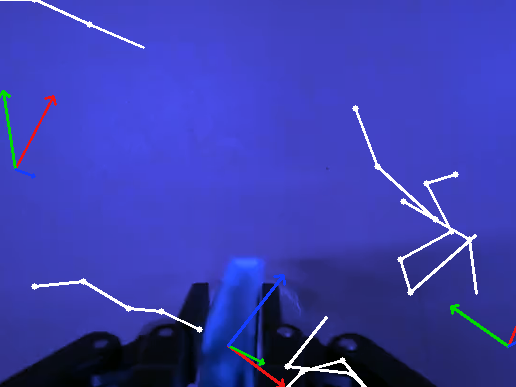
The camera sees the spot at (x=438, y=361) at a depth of 11.1 inches.
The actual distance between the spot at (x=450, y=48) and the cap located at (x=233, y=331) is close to 10.6 inches.
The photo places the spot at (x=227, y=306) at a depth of 5.3 inches.
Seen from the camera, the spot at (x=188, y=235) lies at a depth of 11.4 inches.
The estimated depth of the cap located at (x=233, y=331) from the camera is 4.8 inches.
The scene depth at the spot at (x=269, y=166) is 11.3 inches.
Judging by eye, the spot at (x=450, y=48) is 10.9 inches from the camera.
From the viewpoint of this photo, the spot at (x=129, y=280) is 11.6 inches away.
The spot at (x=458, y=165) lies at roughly 11.0 inches from the camera.
